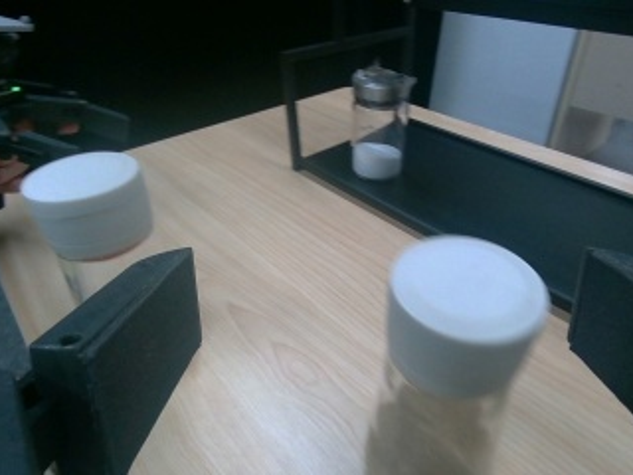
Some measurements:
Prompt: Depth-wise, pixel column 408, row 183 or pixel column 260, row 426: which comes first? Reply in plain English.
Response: Looks like pixel column 260, row 426.

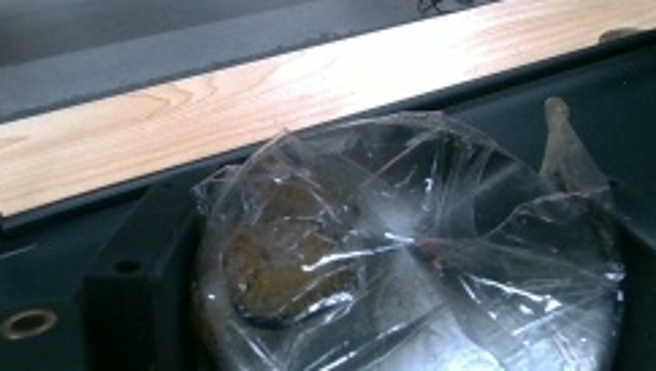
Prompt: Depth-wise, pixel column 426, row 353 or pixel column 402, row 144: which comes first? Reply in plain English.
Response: Looks like pixel column 426, row 353.

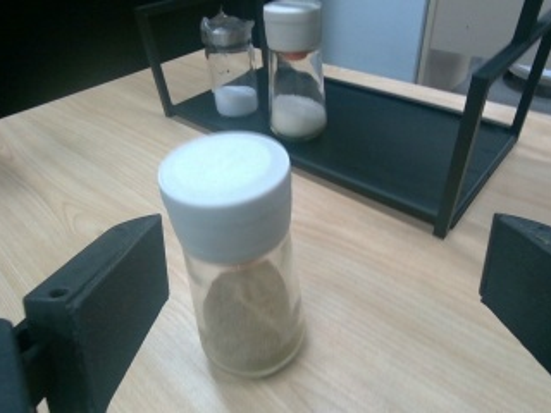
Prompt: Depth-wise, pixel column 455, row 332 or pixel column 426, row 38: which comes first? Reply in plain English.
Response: Looks like pixel column 455, row 332.

